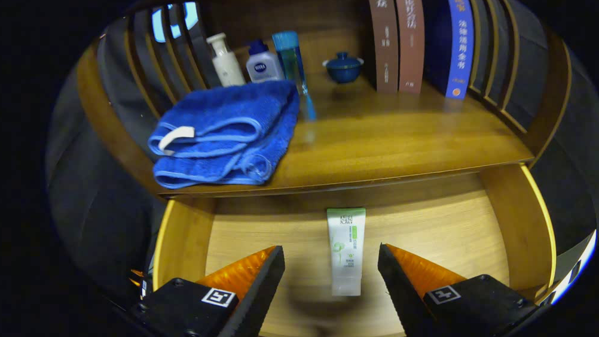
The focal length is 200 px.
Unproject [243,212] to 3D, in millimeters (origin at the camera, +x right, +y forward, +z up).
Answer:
(-101, 324, -86)

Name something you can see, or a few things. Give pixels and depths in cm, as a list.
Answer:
- counter (399, 141): 19.4 cm

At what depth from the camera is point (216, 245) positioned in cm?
29.4

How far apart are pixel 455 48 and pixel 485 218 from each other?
1.017ft

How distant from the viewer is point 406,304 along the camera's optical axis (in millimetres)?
64

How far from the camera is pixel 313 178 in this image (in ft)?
0.608

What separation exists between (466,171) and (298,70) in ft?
0.987

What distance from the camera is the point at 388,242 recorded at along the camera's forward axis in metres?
0.231

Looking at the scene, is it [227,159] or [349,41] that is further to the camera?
[349,41]

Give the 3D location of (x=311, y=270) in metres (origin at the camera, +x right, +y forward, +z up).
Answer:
(0.011, 0.236, -0.160)

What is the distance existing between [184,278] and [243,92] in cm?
31.6

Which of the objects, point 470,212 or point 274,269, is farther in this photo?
point 470,212

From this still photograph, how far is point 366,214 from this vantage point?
10.59 inches

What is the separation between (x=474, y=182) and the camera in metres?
0.234

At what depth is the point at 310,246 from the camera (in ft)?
0.851

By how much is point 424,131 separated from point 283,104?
17.4 cm

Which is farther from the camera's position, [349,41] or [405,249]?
[349,41]

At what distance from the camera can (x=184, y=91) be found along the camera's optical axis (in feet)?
0.948
